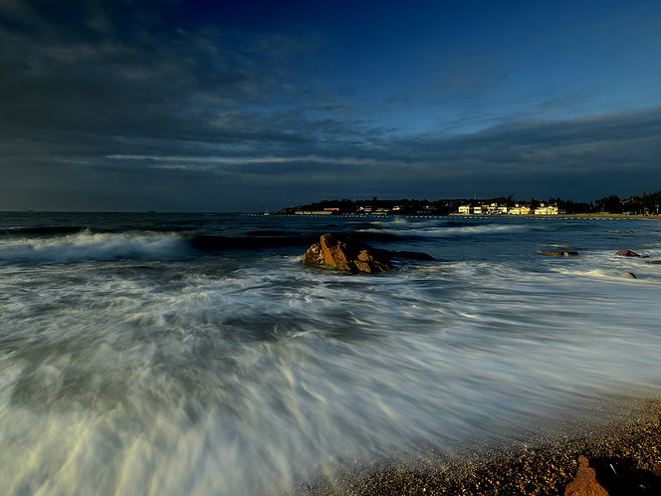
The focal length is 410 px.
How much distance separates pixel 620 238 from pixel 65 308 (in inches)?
1194

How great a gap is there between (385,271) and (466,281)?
79.5 inches

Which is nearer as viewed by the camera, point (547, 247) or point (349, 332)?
point (349, 332)

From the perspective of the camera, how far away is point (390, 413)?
295 cm

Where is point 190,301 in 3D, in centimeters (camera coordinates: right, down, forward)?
(-241, 93, 699)

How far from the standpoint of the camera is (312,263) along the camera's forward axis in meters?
11.7

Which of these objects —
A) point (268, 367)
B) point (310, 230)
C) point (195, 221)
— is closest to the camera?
point (268, 367)

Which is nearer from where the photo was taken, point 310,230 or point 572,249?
point 572,249

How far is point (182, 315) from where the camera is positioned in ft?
19.4

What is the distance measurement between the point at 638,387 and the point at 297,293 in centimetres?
543

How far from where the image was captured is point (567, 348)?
4372 millimetres

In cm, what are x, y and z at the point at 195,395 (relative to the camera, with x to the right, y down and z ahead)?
(-109, 120, 327)

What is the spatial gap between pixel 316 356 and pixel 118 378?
6.07 ft

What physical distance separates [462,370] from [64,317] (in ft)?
17.5

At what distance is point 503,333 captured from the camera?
503 centimetres

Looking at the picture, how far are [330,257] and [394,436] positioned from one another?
8419 mm

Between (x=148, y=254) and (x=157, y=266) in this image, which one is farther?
(x=148, y=254)

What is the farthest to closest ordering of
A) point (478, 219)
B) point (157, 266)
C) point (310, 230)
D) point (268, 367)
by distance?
point (478, 219), point (310, 230), point (157, 266), point (268, 367)

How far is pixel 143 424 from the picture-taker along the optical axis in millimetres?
2779

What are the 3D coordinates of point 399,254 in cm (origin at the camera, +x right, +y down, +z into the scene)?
(221, 23, 1323)

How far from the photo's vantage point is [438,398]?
3229mm

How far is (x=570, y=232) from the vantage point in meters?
34.7

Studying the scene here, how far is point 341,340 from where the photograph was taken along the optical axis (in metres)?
4.82
